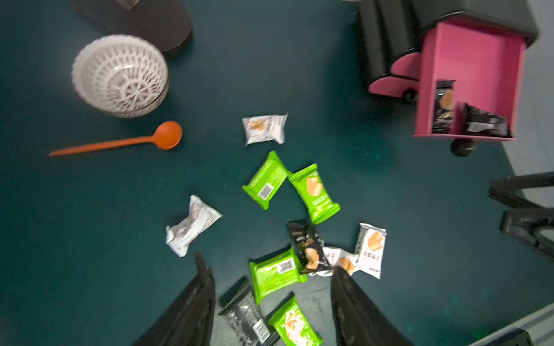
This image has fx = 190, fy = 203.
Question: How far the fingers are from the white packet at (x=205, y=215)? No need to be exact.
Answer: Straight-line range from the fingertips to the white packet at (x=205, y=215): 21 cm.

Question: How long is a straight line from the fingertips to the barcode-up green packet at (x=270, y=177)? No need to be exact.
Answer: From the fingertips, the distance to the barcode-up green packet at (x=270, y=177) comes to 23 cm.

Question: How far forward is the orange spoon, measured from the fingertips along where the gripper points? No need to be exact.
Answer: To be level with the orange spoon, the gripper must still advance 23 cm.

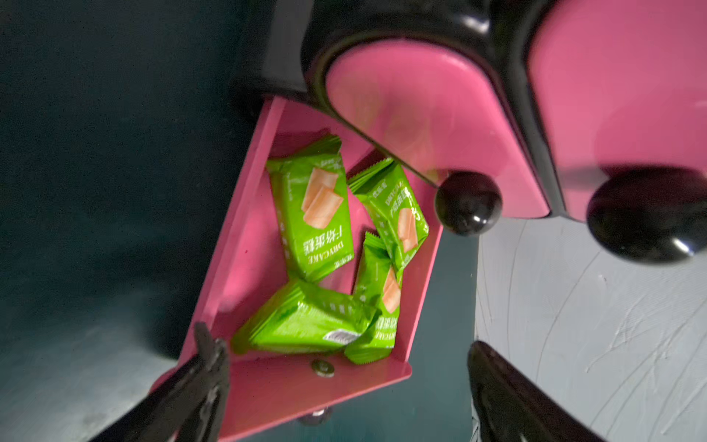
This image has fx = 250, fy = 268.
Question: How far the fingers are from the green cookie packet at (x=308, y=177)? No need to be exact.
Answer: Straight-line range from the fingertips to the green cookie packet at (x=308, y=177): 8 cm.

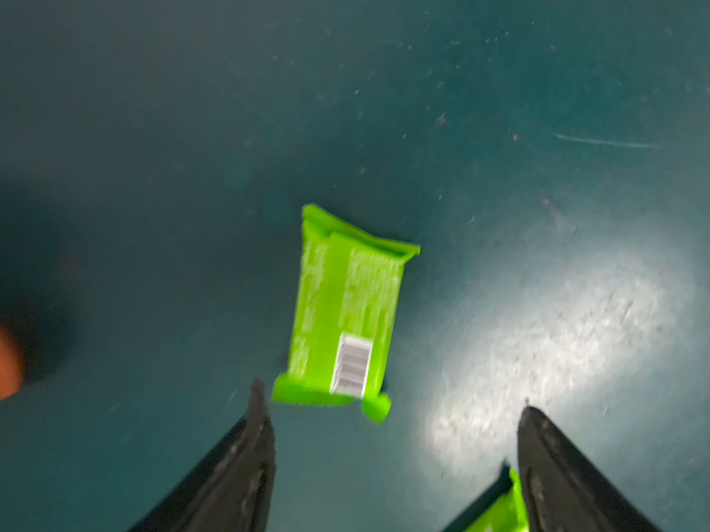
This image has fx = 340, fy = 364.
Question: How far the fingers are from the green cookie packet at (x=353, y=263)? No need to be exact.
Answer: Straight-line range from the fingertips to the green cookie packet at (x=353, y=263): 6 cm.

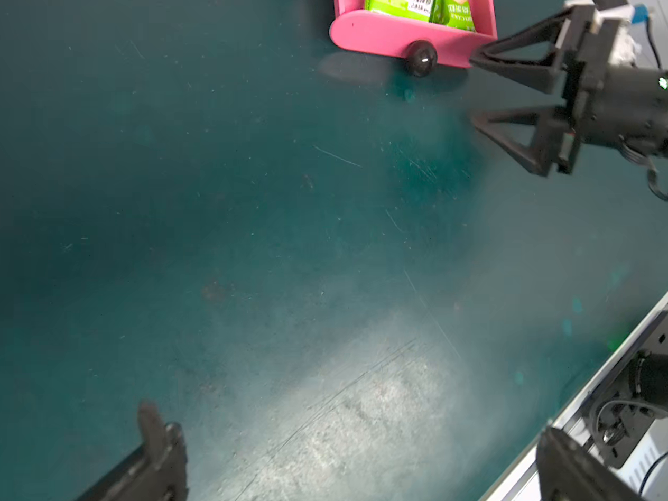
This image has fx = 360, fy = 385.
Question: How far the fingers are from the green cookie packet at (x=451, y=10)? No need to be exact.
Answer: Straight-line range from the fingertips to the green cookie packet at (x=451, y=10): 37 cm.

